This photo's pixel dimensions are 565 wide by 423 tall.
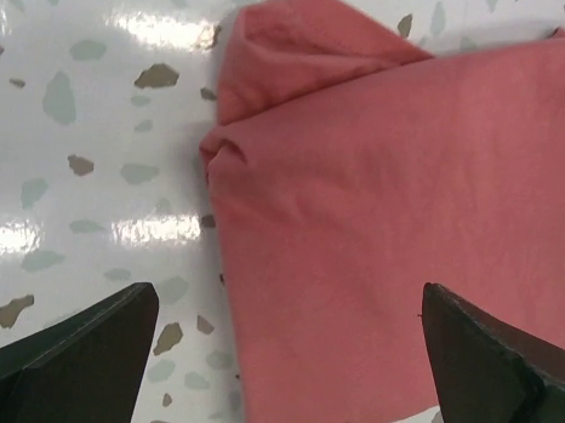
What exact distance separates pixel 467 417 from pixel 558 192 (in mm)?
211

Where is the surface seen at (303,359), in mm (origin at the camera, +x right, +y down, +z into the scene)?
(11, 78, 248)

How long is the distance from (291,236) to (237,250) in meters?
0.027

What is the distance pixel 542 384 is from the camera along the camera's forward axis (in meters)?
0.071

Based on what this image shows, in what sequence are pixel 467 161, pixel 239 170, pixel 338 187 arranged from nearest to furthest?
pixel 239 170 → pixel 338 187 → pixel 467 161

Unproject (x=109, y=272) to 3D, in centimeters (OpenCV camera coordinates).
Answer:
(-8.3, 2.9, 23.4)

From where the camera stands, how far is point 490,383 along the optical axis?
9.0 cm

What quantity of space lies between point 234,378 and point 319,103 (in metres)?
0.166

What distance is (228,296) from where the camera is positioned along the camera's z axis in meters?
0.226

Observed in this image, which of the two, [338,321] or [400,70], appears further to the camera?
[338,321]

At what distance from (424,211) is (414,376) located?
0.108 metres

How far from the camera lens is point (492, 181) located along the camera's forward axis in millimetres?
255

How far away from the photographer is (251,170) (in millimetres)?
196

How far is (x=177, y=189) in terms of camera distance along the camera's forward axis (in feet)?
0.765

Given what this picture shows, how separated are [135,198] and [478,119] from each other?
0.175 m

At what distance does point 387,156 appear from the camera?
0.730 feet

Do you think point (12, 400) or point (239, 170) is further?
point (239, 170)

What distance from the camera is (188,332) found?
0.846 feet

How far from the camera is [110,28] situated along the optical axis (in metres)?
0.204

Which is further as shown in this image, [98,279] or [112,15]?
[98,279]

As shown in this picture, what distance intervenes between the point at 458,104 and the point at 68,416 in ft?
0.686

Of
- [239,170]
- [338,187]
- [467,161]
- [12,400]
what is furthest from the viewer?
[467,161]

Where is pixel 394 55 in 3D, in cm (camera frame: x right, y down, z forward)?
(5.8, -8.1, 24.1)
